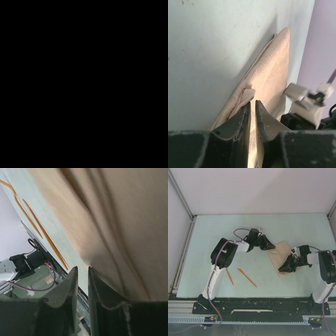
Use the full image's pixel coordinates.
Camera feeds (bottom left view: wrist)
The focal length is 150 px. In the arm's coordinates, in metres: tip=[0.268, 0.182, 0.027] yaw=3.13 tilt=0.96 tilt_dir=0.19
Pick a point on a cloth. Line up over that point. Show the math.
Cloth: at (162, 220)
Where the gripper would land: (90, 264)
Gap right in the picture ~ 0.033 m
Gap up in the picture ~ 0.088 m
Picture right, in the arm's axes = (cos(yaw), sin(yaw)) = (cos(3.13), sin(3.13)) = (-1.000, 0.012)
Picture up, in the arm's axes = (-sin(yaw), cos(yaw)) = (-0.012, -1.000)
Move = gap right * picture right + gap up * picture up = 0.033 * (-1.000, 0.012) + 0.088 * (-0.012, -1.000) = (-0.034, -0.088) m
Target = tip + move = (0.268, 0.182) + (-0.034, -0.088) = (0.234, 0.094) m
Length of the move = sqrt((-0.034)**2 + (-0.088)**2) = 0.094 m
Lined up to begin with (within 0.02 m)? 0.094 >= 0.02, so no
